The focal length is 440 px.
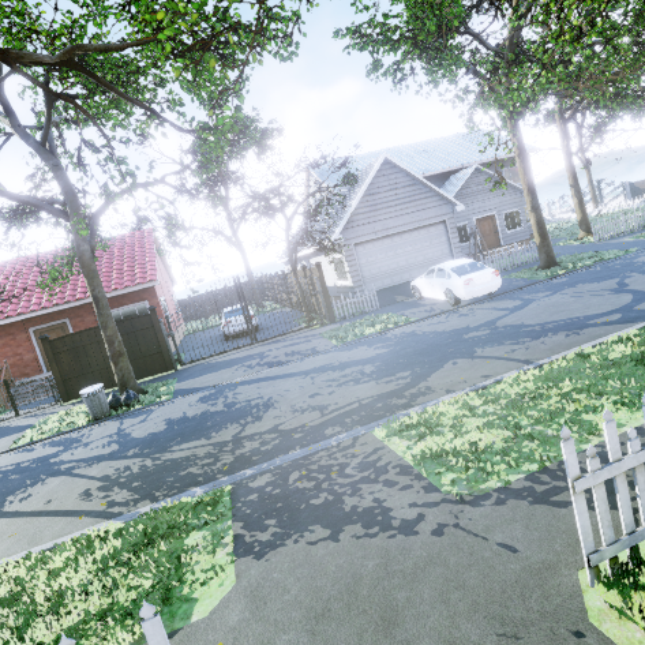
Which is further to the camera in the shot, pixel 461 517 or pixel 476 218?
pixel 476 218

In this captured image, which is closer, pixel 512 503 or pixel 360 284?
pixel 512 503

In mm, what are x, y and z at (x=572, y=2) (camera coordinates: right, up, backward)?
(4721, 6056, -7984)

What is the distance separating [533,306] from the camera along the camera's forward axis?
12.5 metres

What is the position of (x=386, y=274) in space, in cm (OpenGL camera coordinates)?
(314, 234, -2110)

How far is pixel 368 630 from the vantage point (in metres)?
3.34

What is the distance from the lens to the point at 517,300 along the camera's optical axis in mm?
13875

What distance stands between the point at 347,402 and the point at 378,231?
13513mm

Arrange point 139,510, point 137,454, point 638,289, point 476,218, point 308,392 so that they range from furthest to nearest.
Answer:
point 476,218 → point 638,289 → point 308,392 → point 137,454 → point 139,510

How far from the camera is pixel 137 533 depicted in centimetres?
574

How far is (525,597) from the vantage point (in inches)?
127

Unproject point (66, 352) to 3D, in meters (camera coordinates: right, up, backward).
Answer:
(-9.38, -1.08, -16.27)

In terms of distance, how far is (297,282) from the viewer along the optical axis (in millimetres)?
20136

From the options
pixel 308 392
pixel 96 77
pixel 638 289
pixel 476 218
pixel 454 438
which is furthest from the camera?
pixel 476 218

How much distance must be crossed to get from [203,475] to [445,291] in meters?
11.4

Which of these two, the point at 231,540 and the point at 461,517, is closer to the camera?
the point at 461,517

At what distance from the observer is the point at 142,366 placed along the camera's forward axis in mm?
16939

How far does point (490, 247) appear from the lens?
2785cm

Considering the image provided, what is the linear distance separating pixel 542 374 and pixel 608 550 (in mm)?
4562

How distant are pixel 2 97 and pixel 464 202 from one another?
23.2m

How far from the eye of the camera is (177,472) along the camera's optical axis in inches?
301

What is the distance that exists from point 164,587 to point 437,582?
279 centimetres

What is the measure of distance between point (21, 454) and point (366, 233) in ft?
50.4
